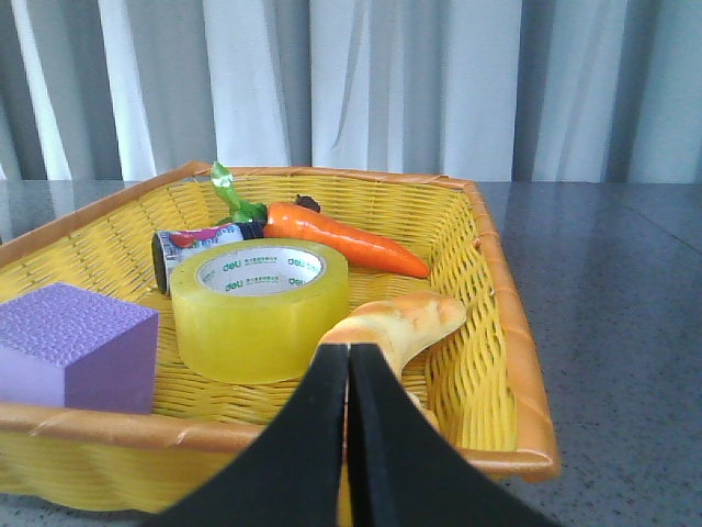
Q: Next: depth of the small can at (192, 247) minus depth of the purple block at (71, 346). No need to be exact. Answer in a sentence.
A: How much farther the small can at (192, 247) is than the purple block at (71, 346) from the camera: 17 cm.
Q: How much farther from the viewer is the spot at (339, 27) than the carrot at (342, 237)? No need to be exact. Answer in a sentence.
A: Relative to the camera, the spot at (339, 27) is deeper than the carrot at (342, 237) by 24 cm.
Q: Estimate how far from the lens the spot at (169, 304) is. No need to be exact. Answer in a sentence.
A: Relative to the camera, the spot at (169, 304) sits at a depth of 40 cm.
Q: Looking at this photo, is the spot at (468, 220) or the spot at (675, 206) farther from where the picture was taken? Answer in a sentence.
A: For the spot at (468, 220) versus the spot at (675, 206), the deeper object is the spot at (675, 206).
